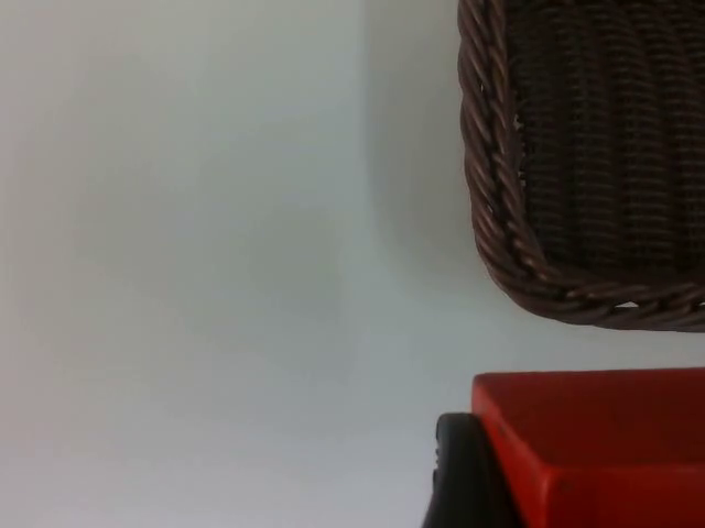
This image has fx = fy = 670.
Looking at this photo, what's the depth of pixel (530, 253), in millimeters? Just the number.
Answer:
219
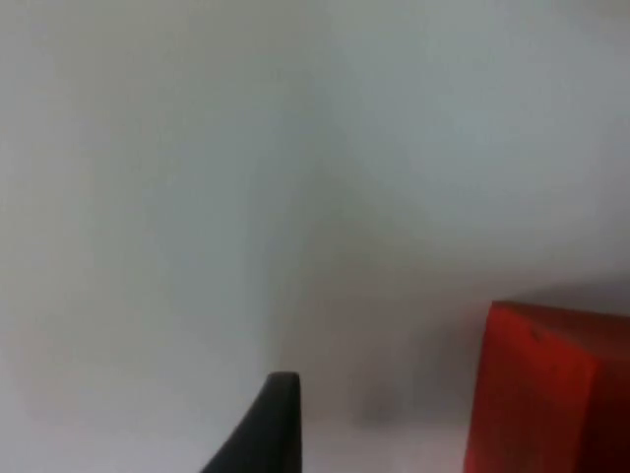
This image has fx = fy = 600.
Looking at this photo, what's the depth of the red cube at pixel (553, 391), in millimeters? Just the number.
Answer:
95
